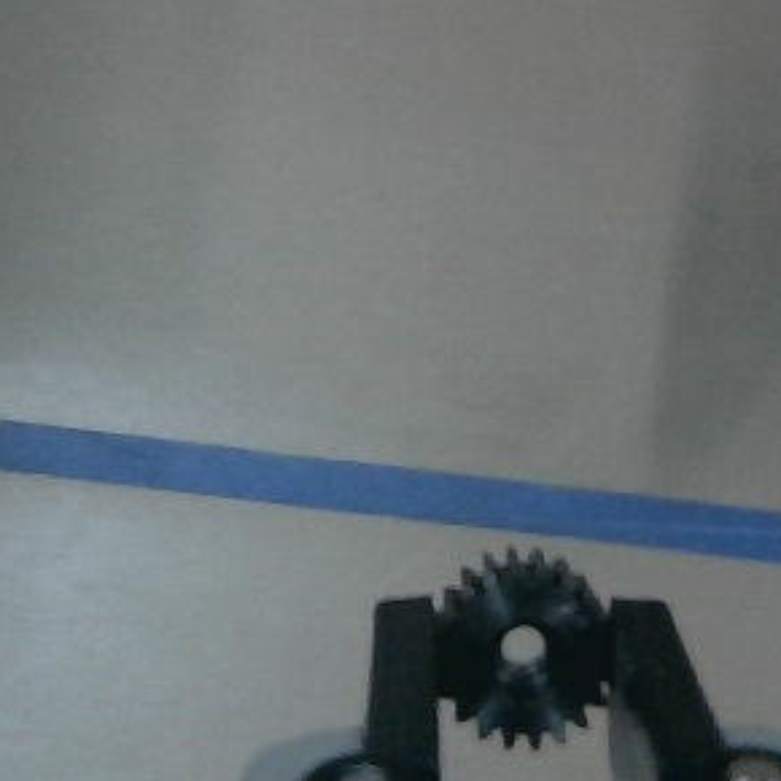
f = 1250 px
Judging by the image, how wide do you think the toothed gear is (mm)?
Answer:
20 millimeters.
At what distance from the camera does the toothed gear appear (mm)?
Answer:
147 millimeters.
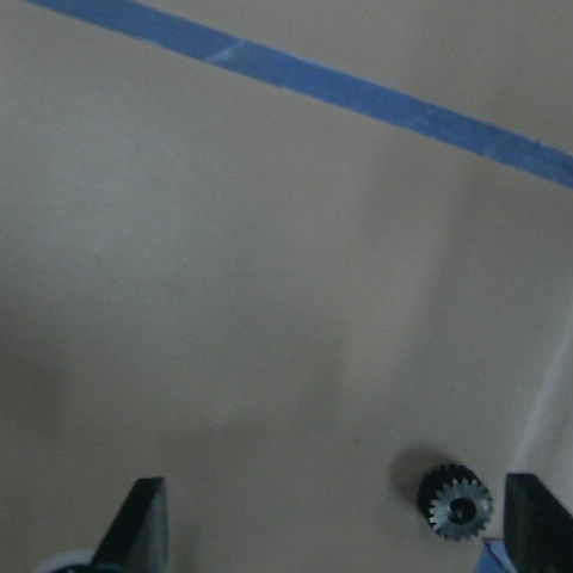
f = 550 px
At what distance from the camera does the toothed gear appear (mm)?
Answer:
176 millimeters.
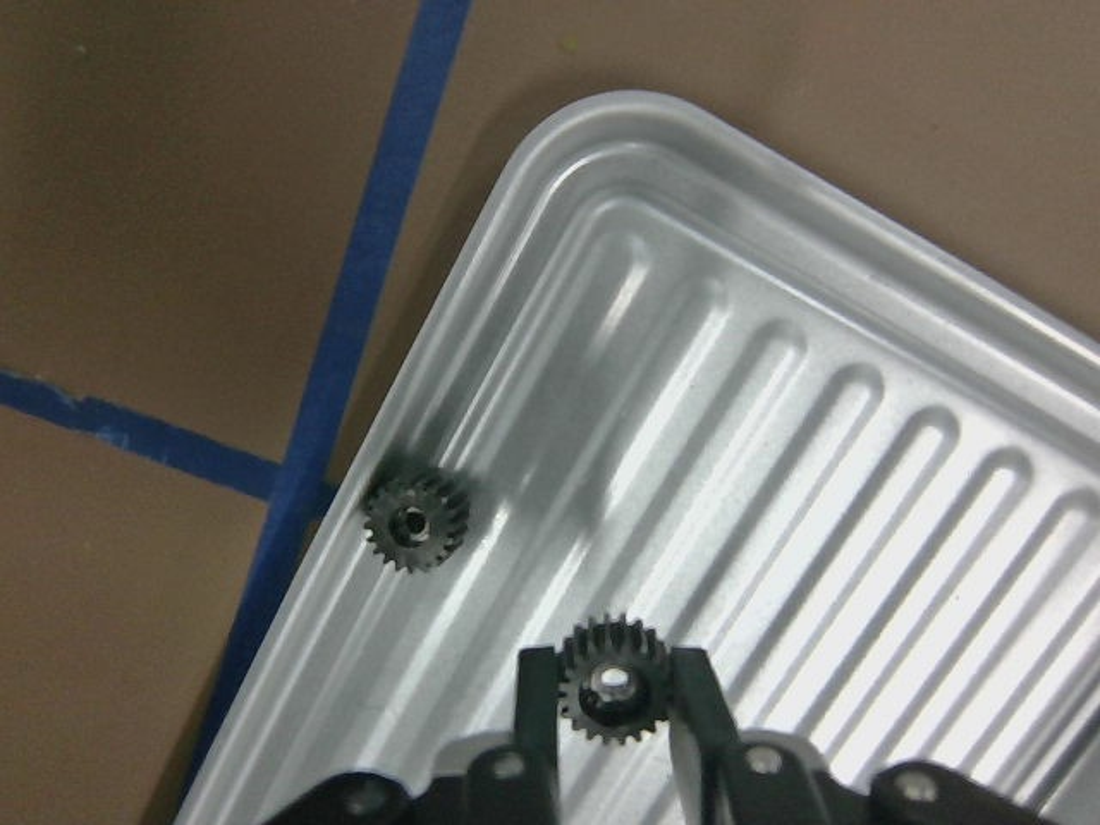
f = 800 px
At what distance from the camera does the toothed gear seen at column 612, row 662 appear (mm)?
Answer:
144 millimeters.
